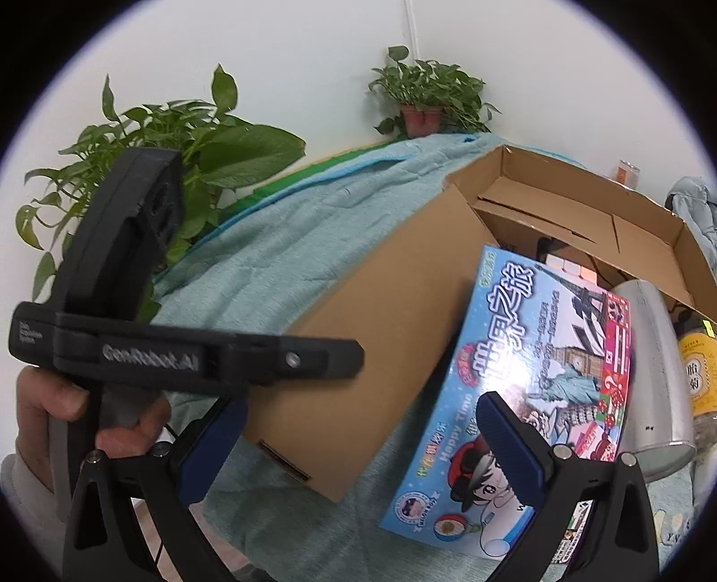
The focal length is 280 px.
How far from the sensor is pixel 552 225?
339 mm

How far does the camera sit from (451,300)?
186 mm

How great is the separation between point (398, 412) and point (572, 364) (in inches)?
4.31

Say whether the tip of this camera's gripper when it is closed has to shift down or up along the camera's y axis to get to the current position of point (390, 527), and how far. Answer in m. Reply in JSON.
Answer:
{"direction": "down", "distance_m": 0.075}

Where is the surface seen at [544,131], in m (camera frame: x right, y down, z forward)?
(0.668, -0.640, 0.683)

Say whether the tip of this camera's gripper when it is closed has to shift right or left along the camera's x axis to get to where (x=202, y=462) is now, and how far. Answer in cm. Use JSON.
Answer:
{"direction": "left", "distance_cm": 5.0}

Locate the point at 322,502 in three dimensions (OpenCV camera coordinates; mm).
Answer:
(-27, 137, 155)

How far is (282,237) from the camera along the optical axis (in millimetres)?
361

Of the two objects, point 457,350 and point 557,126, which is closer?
point 457,350

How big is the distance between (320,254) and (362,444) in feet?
0.828

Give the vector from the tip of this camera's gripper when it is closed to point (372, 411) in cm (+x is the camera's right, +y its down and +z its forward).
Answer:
(0.5, 2.1, 1.4)

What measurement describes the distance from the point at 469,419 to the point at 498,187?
1.561ft

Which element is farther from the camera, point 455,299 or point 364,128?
point 364,128

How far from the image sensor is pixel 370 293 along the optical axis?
0.504 ft

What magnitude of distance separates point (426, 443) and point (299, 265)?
10.21 inches

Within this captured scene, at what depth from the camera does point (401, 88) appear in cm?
70.1

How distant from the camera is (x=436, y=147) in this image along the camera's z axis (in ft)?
2.064

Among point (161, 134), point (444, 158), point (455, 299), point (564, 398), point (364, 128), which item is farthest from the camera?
point (364, 128)

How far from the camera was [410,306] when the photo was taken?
0.545ft

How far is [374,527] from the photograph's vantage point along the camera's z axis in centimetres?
13.8

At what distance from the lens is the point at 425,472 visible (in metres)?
0.116

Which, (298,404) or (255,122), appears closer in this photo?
(298,404)

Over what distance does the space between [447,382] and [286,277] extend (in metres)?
0.233

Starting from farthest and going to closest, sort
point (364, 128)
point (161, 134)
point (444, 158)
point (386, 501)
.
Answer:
point (364, 128) > point (444, 158) > point (161, 134) > point (386, 501)

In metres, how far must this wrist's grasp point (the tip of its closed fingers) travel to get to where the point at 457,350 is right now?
0.054

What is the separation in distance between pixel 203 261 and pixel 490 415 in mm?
380

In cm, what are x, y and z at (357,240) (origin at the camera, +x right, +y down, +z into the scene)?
(-0.5, -8.6, 35.0)
